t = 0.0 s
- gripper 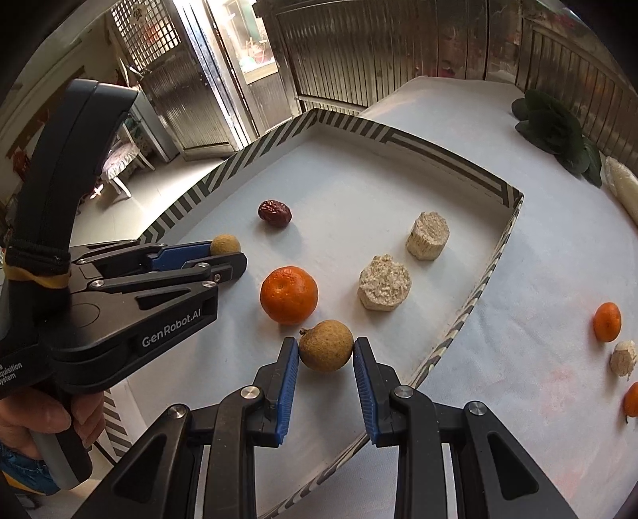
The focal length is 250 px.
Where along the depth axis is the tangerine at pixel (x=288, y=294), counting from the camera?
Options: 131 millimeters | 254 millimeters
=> 131 millimeters
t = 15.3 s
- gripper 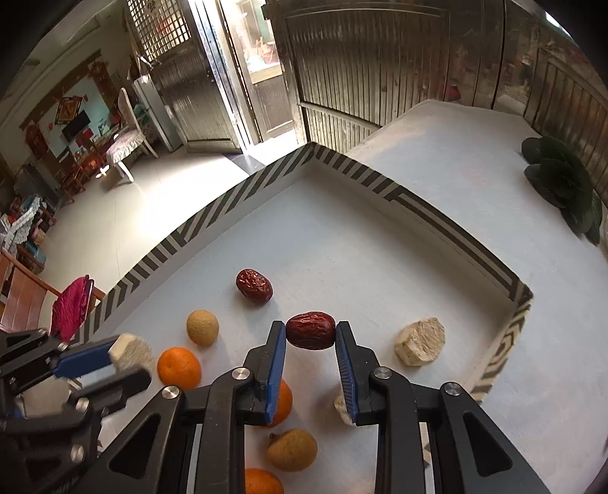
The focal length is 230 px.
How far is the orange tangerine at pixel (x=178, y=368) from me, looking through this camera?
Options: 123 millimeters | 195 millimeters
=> 123 millimeters
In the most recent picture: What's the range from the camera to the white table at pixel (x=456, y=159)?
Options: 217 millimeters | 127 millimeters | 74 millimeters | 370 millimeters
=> 217 millimeters
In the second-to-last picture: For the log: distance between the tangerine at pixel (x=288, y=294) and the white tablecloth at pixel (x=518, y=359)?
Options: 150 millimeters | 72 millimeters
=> 150 millimeters
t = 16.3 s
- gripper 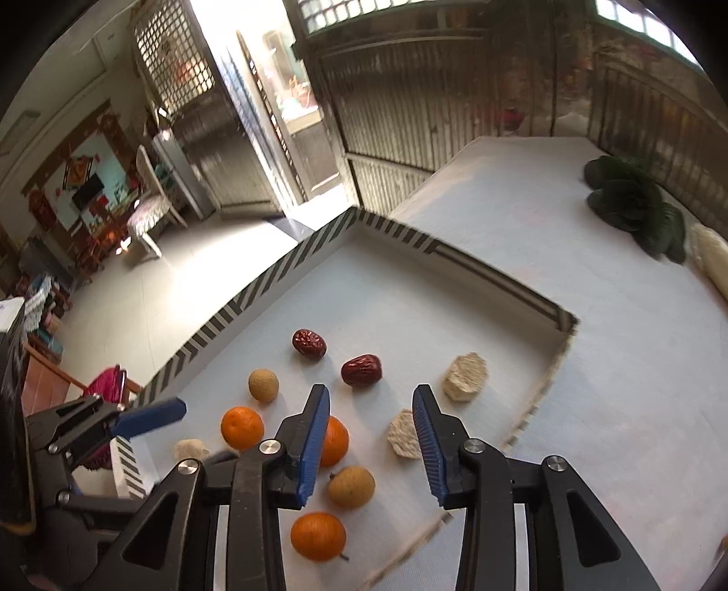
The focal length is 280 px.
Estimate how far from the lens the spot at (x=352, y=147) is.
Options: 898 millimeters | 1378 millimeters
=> 898 millimeters
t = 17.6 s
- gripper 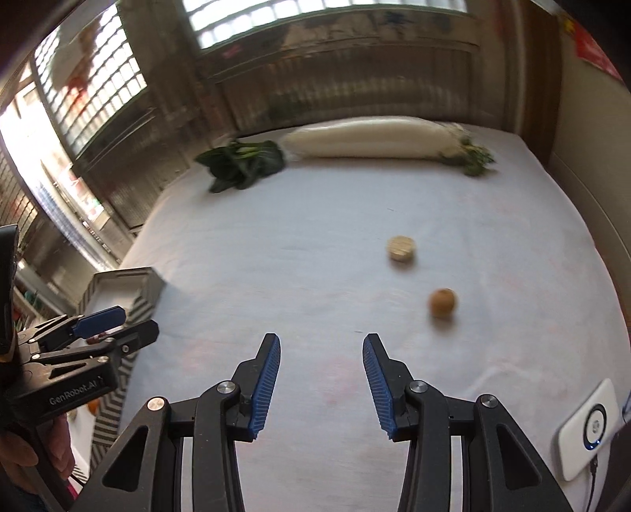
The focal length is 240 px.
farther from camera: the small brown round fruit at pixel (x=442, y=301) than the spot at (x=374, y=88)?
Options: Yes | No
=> No
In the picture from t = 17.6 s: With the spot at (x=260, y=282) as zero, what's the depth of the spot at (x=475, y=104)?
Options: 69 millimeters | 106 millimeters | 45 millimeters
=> 106 millimeters
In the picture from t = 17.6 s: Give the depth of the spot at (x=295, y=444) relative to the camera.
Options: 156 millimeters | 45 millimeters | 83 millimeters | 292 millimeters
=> 156 millimeters
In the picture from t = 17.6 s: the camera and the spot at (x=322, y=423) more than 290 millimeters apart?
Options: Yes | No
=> No
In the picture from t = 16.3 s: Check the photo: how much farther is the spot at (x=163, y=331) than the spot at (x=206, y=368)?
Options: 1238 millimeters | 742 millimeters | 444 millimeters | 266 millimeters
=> 1238 millimeters
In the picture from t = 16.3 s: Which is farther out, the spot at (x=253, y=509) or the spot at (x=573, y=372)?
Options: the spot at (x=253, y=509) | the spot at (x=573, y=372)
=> the spot at (x=573, y=372)
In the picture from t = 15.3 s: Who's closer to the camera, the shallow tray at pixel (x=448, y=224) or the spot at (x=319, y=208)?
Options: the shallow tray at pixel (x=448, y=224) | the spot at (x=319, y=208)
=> the shallow tray at pixel (x=448, y=224)
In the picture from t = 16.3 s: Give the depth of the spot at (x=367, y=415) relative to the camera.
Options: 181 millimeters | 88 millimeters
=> 181 millimeters
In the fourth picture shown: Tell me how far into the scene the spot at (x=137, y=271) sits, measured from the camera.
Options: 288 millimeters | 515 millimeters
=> 288 millimeters
